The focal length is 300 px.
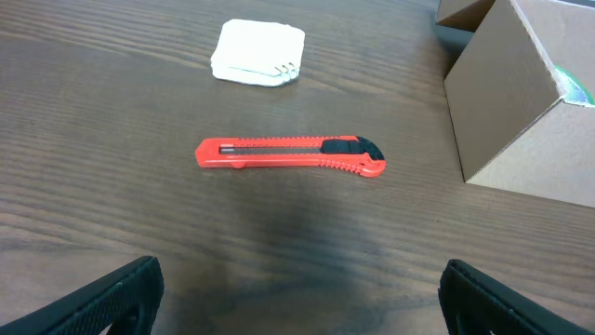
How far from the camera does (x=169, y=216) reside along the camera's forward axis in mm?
203

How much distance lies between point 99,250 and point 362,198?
17.9 cm

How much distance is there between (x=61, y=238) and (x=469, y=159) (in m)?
0.304

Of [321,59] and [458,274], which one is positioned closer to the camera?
[458,274]

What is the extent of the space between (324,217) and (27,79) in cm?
27.2

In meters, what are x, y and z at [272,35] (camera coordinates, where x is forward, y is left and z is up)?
(0.299, 0.028, 0.131)

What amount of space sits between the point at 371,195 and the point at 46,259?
216 mm

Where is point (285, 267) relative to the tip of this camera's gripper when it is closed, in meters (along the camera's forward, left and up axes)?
(0.100, 0.009, -0.030)

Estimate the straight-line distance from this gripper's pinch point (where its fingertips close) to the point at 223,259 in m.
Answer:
0.111

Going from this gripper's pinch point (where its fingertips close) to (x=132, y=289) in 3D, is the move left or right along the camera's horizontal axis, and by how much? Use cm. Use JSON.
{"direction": "left", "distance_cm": 4.5}

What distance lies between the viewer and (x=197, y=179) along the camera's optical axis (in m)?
0.221

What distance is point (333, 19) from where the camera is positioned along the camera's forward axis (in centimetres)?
37.0

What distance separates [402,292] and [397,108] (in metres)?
0.173

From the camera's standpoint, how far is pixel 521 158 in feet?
0.708

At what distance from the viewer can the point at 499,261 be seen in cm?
21.9

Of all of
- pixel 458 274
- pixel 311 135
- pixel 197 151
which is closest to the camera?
pixel 458 274

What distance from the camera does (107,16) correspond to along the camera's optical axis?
1.023 ft

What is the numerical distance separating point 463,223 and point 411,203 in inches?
1.67

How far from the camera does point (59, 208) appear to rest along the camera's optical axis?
0.639 feet

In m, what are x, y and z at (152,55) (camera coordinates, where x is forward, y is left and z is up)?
(0.288, 0.143, 0.108)

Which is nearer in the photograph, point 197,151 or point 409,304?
point 409,304

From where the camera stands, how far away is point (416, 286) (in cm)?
20.1

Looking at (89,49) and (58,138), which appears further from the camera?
(89,49)

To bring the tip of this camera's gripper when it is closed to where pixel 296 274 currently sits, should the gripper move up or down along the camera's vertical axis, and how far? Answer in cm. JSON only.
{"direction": "down", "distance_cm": 3.5}

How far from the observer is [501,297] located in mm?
70

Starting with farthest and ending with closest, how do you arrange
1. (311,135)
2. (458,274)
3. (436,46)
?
(436,46)
(311,135)
(458,274)

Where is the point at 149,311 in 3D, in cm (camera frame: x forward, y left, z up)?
(9.2, 4.7, -4.4)
